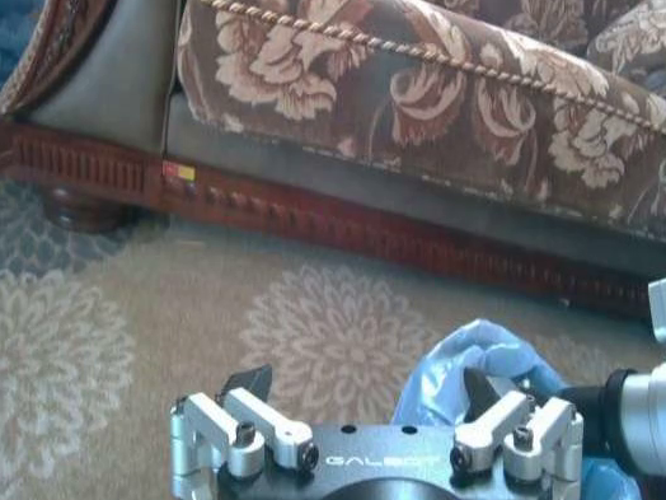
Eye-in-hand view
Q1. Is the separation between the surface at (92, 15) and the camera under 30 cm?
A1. no

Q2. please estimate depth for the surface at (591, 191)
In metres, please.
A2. about 0.805 m

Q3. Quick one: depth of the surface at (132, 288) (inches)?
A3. about 30.1 in

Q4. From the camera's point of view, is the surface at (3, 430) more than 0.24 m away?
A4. yes

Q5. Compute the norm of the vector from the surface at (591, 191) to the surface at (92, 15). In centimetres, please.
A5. about 92.6 cm

